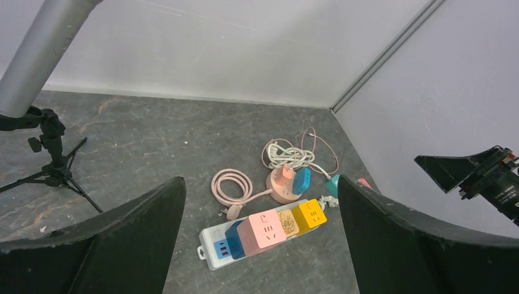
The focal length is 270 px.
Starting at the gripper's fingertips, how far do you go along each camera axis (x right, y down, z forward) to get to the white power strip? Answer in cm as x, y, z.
(-10.3, 15.5, 38.3)
